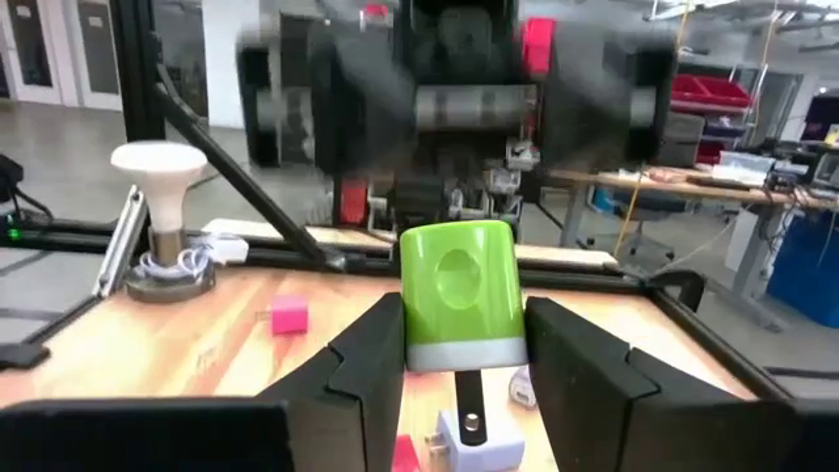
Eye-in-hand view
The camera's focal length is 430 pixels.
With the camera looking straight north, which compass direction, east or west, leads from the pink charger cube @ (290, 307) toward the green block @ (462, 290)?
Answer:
east
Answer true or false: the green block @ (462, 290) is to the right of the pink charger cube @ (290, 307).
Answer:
true
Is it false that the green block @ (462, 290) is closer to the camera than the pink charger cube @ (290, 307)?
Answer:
no
